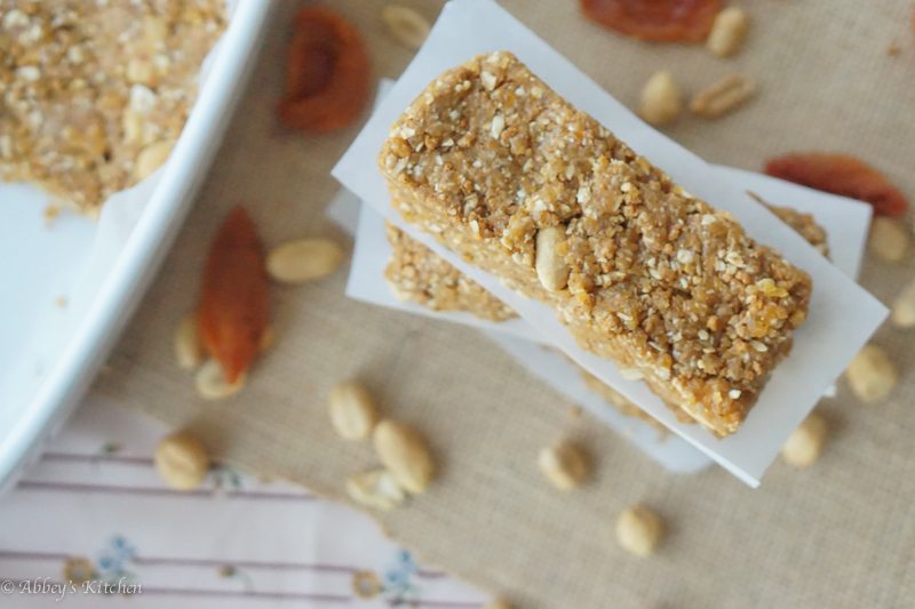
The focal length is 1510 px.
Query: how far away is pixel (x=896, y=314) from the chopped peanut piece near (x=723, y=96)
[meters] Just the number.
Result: 0.068
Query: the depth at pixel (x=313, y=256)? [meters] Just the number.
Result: 0.372
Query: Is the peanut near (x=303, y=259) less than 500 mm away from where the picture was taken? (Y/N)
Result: Y.
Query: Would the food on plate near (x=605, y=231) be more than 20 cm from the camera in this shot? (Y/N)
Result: Y.
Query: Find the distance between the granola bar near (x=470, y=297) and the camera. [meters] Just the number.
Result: 0.348
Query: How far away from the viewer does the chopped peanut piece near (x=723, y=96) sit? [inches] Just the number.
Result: 14.6
